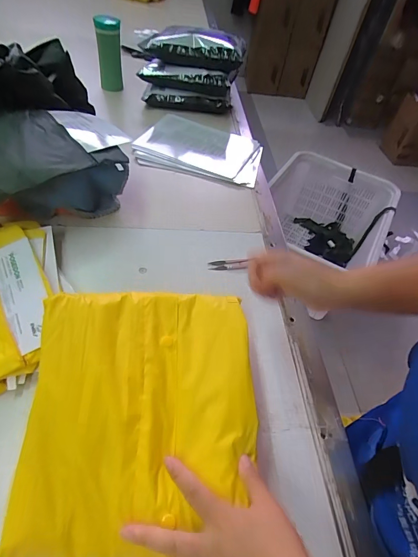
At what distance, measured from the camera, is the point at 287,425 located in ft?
1.48

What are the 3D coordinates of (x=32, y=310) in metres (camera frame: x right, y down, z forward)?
(-0.256, 0.047, 0.470)

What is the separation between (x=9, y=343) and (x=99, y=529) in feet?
0.88

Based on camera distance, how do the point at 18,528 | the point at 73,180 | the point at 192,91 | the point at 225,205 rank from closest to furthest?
the point at 18,528
the point at 73,180
the point at 225,205
the point at 192,91

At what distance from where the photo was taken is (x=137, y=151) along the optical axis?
822 mm

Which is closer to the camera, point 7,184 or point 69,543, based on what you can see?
point 69,543

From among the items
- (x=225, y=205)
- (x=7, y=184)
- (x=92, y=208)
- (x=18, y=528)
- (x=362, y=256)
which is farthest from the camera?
(x=362, y=256)

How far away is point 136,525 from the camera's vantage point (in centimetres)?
29.5

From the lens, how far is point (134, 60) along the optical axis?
51.75 inches

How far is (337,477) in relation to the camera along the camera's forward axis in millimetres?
425

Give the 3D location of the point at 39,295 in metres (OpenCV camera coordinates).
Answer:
(-0.254, 0.026, 0.485)

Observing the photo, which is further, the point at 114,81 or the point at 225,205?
the point at 114,81

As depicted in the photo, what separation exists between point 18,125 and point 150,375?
1.869 ft

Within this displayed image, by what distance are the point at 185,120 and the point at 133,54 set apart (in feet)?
1.91

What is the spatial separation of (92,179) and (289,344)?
0.46 m

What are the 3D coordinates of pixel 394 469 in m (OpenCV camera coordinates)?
(0.189, 0.195, 0.334)

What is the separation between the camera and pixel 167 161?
2.736ft

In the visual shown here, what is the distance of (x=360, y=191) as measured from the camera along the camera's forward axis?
207.0cm

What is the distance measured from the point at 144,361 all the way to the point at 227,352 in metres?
0.10

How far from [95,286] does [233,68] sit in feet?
2.81

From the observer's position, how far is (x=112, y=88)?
107.7 centimetres

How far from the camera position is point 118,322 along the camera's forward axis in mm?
383

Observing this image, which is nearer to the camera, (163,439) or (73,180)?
(163,439)
